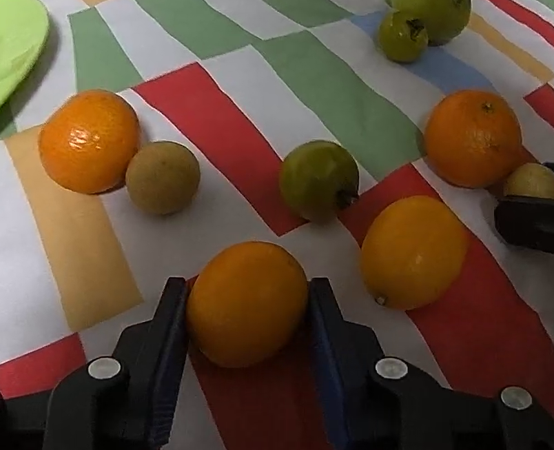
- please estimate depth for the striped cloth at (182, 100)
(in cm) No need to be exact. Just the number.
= 19
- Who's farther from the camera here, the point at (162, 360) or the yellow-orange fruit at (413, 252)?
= yellow-orange fruit at (413, 252)
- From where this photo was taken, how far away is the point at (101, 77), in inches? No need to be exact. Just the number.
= 8
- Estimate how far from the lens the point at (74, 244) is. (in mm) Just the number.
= 143
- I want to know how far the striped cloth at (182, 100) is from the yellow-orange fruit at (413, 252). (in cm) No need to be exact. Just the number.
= 13
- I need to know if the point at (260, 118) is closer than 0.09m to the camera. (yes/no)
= No.
